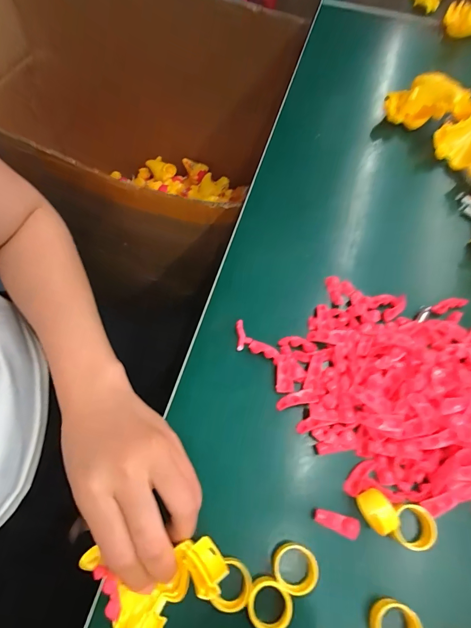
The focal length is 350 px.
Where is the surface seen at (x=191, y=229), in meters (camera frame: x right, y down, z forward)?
(-0.055, -0.104, 0.426)

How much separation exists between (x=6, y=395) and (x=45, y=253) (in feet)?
0.439

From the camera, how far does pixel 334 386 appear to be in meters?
0.262

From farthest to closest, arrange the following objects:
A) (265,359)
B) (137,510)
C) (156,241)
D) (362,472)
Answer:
(156,241) → (265,359) → (362,472) → (137,510)

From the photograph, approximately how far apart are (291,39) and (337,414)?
1.844 feet

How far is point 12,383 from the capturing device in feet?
1.020

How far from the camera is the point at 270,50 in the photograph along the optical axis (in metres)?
0.574

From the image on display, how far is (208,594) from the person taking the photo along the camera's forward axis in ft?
0.647

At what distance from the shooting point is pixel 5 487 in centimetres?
28.9

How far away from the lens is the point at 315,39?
56.8 centimetres

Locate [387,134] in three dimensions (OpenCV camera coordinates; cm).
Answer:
(17.1, -20.4, 40.7)

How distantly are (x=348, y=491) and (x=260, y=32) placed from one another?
2.066ft

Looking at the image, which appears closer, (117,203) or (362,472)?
(362,472)

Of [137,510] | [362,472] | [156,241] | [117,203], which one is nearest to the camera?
[137,510]

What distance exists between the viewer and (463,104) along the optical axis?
13.72 inches

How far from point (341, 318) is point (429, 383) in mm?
78

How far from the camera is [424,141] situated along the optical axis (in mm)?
388

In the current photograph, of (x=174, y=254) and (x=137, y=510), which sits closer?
(x=137, y=510)

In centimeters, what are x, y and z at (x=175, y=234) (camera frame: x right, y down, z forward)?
(-7.8, -10.2, 44.5)

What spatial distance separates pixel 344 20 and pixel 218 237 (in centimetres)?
38.7

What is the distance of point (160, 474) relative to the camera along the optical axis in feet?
0.666

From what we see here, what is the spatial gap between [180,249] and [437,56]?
42.2 cm

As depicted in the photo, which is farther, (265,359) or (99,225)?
(99,225)
